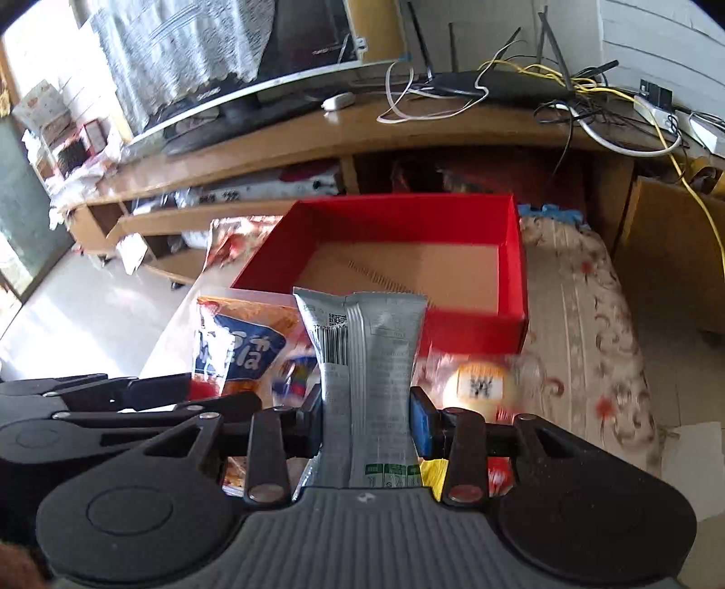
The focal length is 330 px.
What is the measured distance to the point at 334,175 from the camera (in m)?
0.48

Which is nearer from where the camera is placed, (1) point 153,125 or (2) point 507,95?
(2) point 507,95

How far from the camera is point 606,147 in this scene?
303 millimetres

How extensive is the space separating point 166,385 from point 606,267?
1.441ft

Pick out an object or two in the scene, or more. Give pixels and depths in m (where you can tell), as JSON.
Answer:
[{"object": "red box", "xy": [514, 272]}, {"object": "grey packet", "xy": [367, 358], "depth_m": 0.126}, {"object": "round bun", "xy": [480, 385], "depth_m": 0.235}, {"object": "table", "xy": [585, 290], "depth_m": 0.313}]

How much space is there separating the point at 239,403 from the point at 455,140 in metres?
0.37

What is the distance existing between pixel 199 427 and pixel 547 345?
0.988 ft

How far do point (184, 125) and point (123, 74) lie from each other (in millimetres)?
312

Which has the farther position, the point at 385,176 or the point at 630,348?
the point at 385,176

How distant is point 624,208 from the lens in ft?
1.28

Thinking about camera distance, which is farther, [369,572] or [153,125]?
[153,125]

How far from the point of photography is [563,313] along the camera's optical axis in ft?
1.00

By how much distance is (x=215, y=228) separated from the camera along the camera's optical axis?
55.2cm

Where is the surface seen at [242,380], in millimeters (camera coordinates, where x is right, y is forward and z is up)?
(-68, 175, -36)

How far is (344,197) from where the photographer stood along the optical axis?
1.355 feet

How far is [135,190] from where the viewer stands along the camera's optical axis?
0.58m

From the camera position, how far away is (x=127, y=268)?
90.3 cm

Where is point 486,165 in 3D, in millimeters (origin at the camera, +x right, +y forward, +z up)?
(182, 451, 225)
